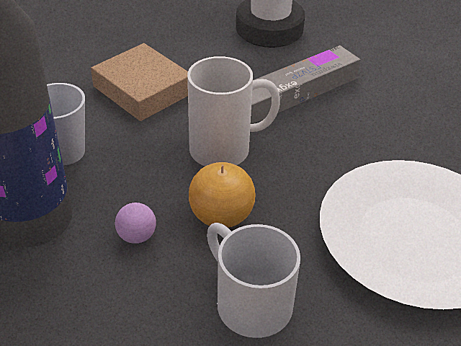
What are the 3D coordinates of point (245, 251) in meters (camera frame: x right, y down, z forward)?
(0.015, 0.076, 0.650)

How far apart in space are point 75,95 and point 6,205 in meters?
0.179

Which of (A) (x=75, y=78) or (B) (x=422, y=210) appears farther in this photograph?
(A) (x=75, y=78)

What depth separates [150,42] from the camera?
996 mm

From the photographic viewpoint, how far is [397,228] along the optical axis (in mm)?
728

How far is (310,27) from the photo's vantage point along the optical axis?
1.036 metres

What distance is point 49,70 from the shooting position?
0.937 metres

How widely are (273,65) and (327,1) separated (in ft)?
0.705

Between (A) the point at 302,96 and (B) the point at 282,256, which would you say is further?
(A) the point at 302,96

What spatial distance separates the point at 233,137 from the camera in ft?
2.522

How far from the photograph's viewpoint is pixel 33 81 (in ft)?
1.932

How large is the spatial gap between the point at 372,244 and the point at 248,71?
237 mm

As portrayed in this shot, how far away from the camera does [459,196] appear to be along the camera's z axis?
0.755 metres

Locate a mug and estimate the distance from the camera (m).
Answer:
(224, 112), 0.739 m

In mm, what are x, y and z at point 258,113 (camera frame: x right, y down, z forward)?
(36, -76, 854)

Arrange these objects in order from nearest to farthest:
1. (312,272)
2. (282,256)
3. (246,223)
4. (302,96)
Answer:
(282,256) < (312,272) < (246,223) < (302,96)

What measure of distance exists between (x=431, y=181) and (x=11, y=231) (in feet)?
1.535

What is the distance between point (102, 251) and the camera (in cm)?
70.1
